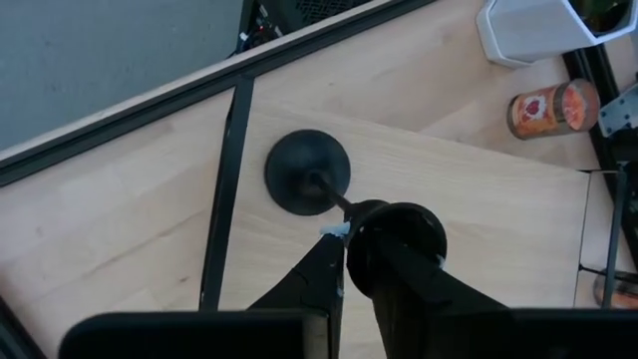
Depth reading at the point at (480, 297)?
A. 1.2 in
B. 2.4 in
B. 2.4 in
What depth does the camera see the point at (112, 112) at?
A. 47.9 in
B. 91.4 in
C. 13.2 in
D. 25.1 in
C. 13.2 in
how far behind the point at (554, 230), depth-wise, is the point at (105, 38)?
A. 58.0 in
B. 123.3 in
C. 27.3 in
C. 27.3 in
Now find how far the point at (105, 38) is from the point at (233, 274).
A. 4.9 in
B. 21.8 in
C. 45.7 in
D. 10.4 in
C. 45.7 in
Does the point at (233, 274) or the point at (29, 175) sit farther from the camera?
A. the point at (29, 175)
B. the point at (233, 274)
A. the point at (29, 175)
